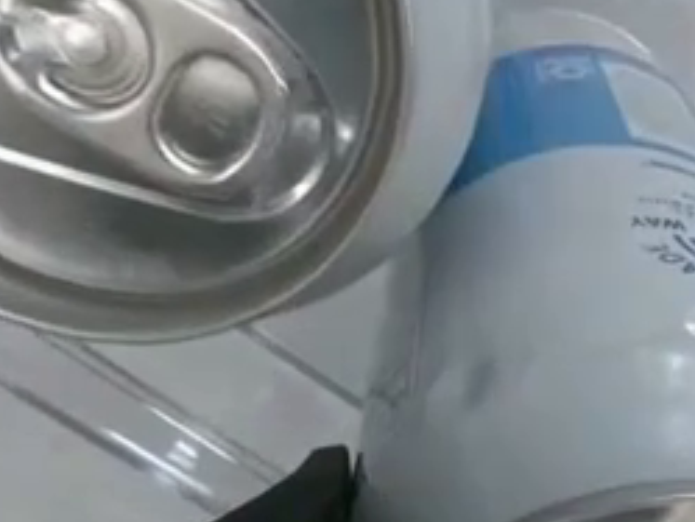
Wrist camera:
the blue-and-white can at pixel (621, 498) camera depth (inches) = 2.8
measured depth of pixel (18, 501) (inches) = 10.5
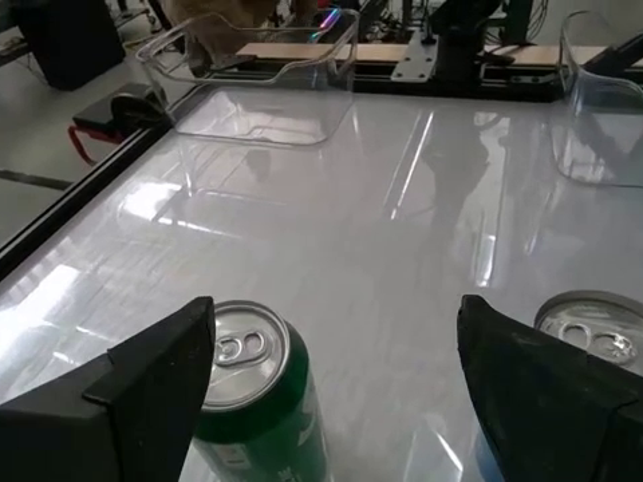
the green can at pixel (249, 388) camera depth (inches) = 6.7
measured depth of pixel (480, 263) (inches) = 14.8
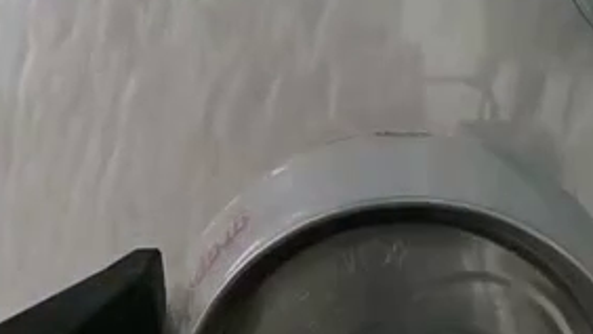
pixel (310, 49) camera depth (inches) = 7.8
measured depth of pixel (575, 47) (inches) = 7.4
